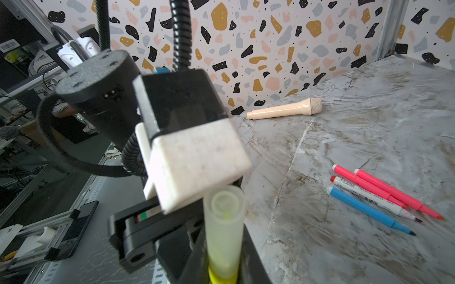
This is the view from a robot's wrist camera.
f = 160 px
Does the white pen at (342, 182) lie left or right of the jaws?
right
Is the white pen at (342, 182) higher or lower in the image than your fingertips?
higher
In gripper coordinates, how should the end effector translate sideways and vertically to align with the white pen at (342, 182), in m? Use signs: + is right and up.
(0.238, -0.128)
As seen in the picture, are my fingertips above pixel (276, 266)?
yes
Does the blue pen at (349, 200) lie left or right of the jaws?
right
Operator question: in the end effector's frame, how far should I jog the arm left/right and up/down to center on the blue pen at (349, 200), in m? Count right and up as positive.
(0.236, -0.141)
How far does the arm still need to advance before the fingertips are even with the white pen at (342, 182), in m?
0.194
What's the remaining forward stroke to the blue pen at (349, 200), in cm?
16.2
